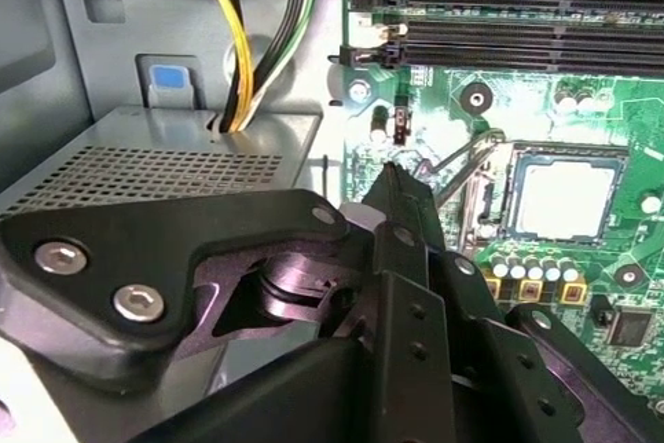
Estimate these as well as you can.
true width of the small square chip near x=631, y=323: 0.6 inches
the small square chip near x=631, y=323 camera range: 9.7 inches
